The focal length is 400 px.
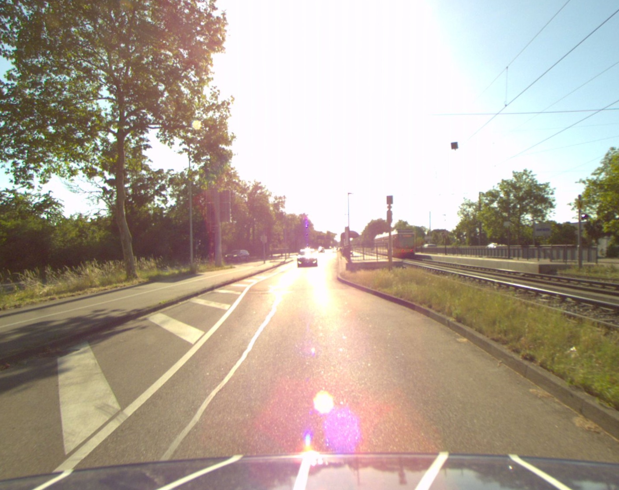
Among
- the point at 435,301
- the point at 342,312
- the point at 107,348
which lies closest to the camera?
the point at 107,348

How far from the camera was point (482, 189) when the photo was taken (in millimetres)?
63240

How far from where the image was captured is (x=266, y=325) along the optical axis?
8939 mm

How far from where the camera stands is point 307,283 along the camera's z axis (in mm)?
18655

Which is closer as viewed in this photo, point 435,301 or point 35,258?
point 435,301

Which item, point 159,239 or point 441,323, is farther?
point 159,239

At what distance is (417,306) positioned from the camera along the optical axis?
31.3ft

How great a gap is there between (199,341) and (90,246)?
33.1 meters

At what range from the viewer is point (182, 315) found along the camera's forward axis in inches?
427

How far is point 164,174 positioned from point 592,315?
42.1 m

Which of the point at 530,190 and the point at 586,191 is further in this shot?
the point at 530,190

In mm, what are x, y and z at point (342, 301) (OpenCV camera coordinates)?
(980, 1728, 12041)

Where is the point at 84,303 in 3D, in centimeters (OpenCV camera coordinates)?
(-701, 183, 1237)

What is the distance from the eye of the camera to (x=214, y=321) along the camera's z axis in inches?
385

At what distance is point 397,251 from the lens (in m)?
47.3

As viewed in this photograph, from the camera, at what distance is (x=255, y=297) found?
47.0 feet

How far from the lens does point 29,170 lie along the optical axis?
652 inches

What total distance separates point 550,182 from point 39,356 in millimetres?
66533

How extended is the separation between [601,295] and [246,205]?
54568 mm

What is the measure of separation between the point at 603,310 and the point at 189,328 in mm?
9139

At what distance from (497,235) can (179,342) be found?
2449 inches

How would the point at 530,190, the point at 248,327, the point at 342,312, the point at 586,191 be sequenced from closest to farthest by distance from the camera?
the point at 248,327, the point at 342,312, the point at 586,191, the point at 530,190

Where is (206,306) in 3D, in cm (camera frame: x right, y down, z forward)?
(-324, 194, 1248)
